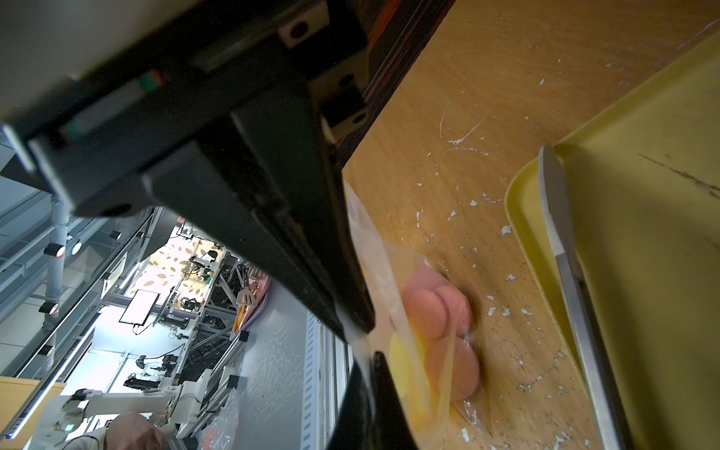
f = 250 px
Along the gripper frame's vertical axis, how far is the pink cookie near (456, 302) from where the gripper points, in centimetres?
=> 6.3cm down
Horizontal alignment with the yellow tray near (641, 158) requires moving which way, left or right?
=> Right
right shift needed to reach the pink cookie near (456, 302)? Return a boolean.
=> True
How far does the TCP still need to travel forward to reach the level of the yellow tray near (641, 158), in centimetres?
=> 9.9cm
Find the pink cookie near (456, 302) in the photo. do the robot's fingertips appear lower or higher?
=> Lower
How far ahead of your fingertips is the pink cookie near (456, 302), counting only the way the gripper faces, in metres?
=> 0.100m
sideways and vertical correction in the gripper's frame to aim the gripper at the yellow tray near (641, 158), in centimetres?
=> 17.5cm right, then 5.1cm up
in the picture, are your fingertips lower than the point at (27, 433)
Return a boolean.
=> False
